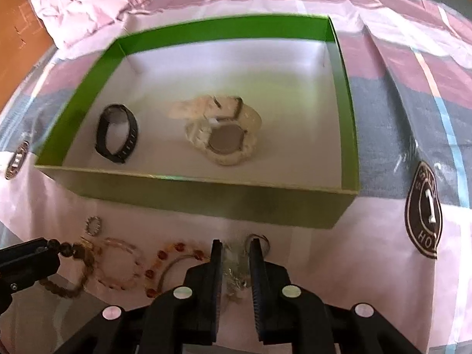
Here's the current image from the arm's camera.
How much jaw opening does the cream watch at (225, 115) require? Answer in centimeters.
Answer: 6.8 centimeters
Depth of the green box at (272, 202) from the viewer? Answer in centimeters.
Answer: 14.3 centimeters
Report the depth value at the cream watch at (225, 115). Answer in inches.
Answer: 6.6 inches
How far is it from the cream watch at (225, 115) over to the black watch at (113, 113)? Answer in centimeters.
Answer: 16.2 centimeters
